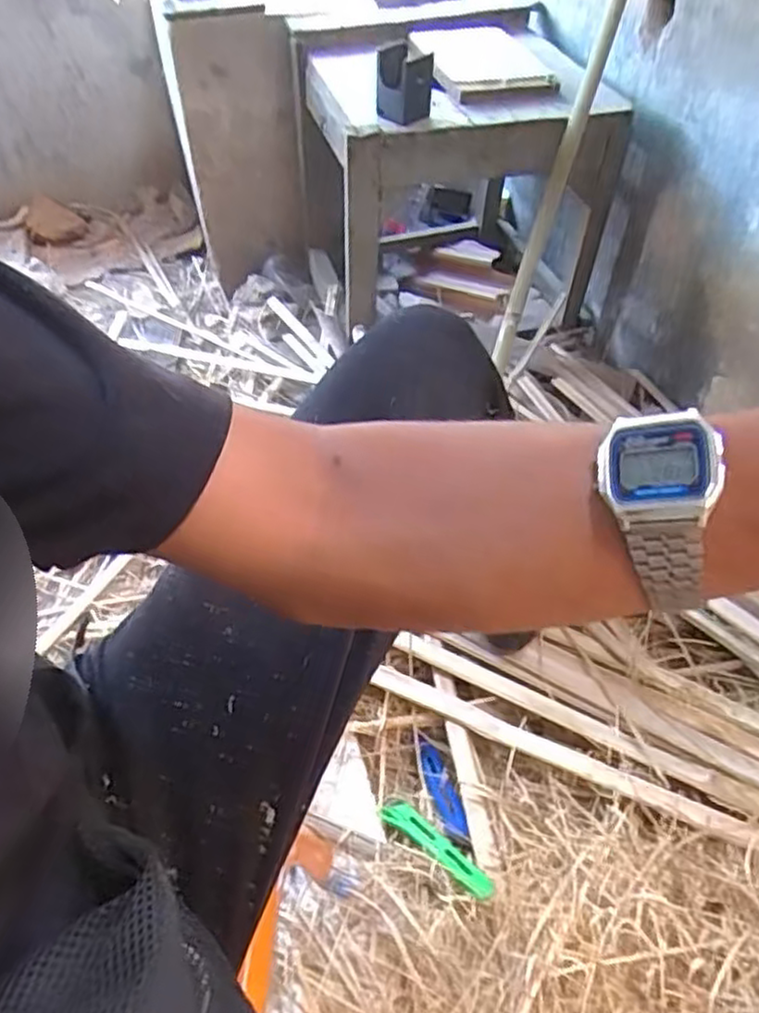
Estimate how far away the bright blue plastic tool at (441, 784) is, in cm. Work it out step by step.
Edges: (423, 740), (460, 839)
Physical size across the view ~ 11.3 cm
Apparent size = sqrt((460 - 423)**2 + (839 - 740)**2) = 106 px
Focal length ~ 700 px
Distance = focal length * physical size / apparent size = 700 * 11.3 / 106 = 74.6 cm
